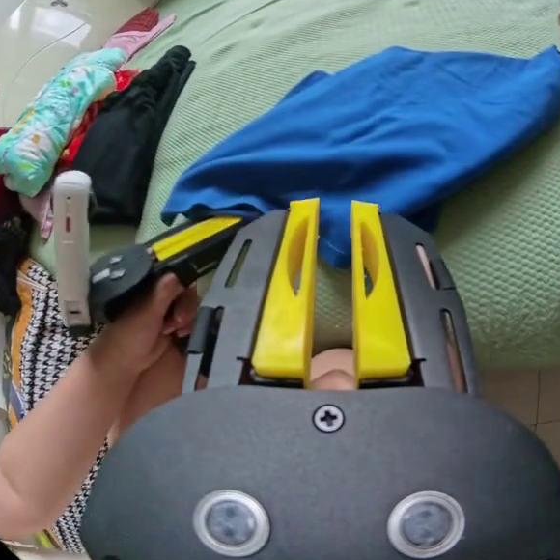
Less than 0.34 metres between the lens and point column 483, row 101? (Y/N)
Y.
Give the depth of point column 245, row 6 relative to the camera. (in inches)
~18.9 inches.
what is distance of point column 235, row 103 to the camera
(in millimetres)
~375 millimetres.
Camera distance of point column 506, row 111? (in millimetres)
~155 millimetres.
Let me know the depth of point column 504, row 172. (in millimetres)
~177 millimetres.
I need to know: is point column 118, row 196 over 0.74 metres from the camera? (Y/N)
N.
